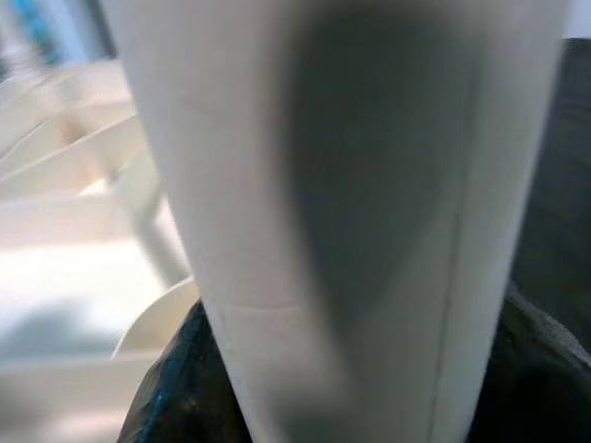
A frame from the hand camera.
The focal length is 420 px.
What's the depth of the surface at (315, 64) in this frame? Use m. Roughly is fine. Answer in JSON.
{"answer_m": 0.04}
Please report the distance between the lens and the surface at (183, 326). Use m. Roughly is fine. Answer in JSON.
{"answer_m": 0.07}
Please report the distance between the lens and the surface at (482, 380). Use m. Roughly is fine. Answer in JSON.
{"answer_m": 0.06}
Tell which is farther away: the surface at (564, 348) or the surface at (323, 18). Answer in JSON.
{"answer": "surface at (564, 348)"}
